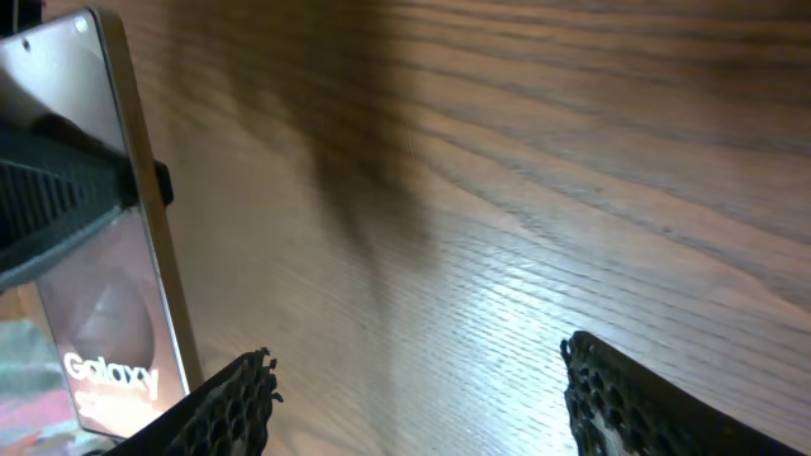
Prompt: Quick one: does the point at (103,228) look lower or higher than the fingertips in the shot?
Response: higher

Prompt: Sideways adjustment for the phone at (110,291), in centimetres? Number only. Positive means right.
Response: -11.0

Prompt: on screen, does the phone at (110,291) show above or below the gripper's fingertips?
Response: above

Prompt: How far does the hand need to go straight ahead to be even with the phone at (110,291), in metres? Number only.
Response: 0.057

